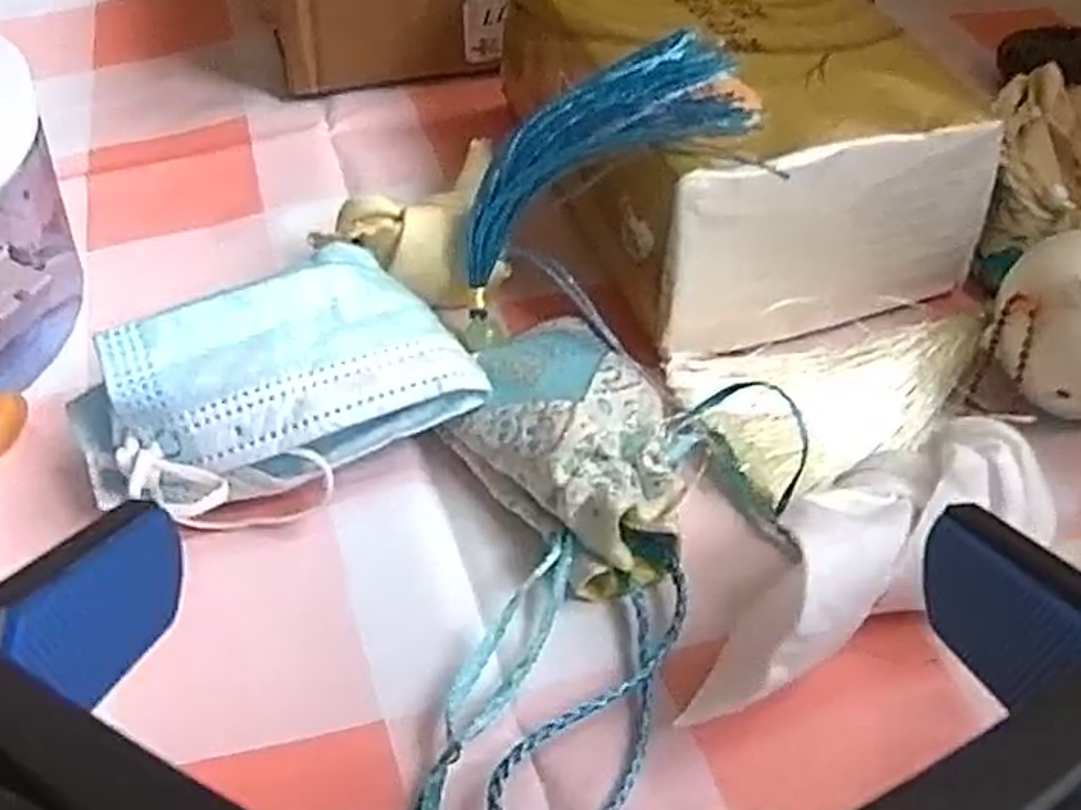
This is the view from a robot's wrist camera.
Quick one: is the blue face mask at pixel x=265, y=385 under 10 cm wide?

yes

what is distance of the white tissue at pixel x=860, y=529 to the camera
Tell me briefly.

The white tissue at pixel x=860, y=529 sits 20.4 cm from the camera.

